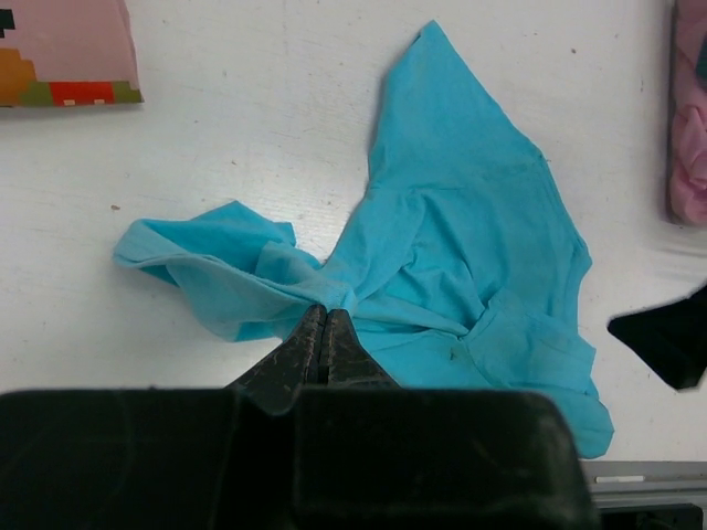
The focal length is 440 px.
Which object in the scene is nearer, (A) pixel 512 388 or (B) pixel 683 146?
(A) pixel 512 388

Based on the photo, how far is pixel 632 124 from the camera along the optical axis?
536 millimetres

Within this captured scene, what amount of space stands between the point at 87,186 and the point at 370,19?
31.1 centimetres

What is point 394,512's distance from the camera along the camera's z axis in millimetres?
29

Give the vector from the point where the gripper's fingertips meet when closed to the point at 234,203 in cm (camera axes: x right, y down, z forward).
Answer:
(-9.1, -7.4, 22.8)

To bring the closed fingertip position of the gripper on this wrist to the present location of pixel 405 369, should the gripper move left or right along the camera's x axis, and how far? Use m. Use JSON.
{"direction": "right", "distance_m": 0.066}

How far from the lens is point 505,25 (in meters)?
0.483

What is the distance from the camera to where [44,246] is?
13.57 inches

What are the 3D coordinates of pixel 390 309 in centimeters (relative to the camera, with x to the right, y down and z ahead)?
(4.2, 3.8, 40.7)

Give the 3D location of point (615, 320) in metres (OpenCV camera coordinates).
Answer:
(0.219, 0.042, 0.348)

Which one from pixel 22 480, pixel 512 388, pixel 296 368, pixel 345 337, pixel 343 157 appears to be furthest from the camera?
pixel 512 388

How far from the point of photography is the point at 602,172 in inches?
20.48

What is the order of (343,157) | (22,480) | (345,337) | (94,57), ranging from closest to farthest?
(22,480), (345,337), (94,57), (343,157)

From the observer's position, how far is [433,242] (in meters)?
0.446

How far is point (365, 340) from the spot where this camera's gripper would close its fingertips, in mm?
262

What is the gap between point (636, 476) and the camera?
1.733 feet

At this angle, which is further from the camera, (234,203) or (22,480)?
(234,203)

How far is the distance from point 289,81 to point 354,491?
427 millimetres

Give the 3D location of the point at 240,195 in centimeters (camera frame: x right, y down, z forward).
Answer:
(-9.5, -6.6, 39.2)

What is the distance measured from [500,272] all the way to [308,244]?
213 millimetres

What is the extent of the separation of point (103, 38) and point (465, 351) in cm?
42.1

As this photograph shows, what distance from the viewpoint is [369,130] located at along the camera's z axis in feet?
1.415

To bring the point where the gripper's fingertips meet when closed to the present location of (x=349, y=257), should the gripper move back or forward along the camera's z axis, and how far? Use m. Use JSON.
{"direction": "forward", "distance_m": 0.265}

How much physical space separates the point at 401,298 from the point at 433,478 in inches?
15.83

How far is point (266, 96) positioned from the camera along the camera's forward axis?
40.1cm

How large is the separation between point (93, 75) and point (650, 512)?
743 mm

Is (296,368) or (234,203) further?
(234,203)
